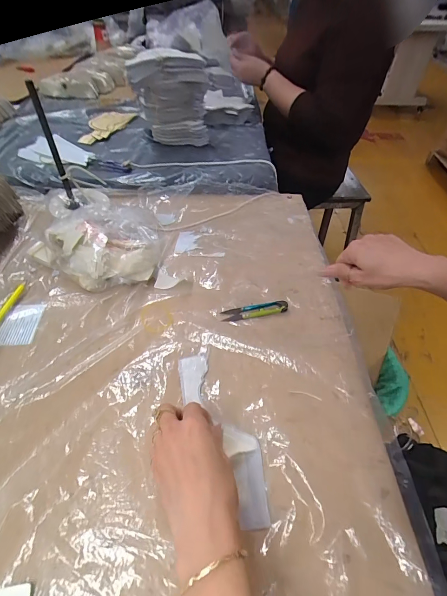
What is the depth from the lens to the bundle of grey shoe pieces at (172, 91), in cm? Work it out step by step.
Opposite edges: (166, 48), (166, 145)
Physical span across the line of sight ≈ 22.9 cm
Span in pixels = 145 - 48 = 97 px
Focal length ≈ 320 px
Distance = focal length × physical span / span in pixels = 320 × 22.9 / 97 = 75.5 cm
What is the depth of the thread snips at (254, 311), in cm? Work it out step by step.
Opposite edges: (220, 317), (288, 305)
Physical span across the line of sight ≈ 10.0 cm
Span in pixels = √((288 - 220)² + (317 - 305)²) = 69 px
Distance = focal length × physical span / span in pixels = 320 × 10.0 / 69 = 46.4 cm
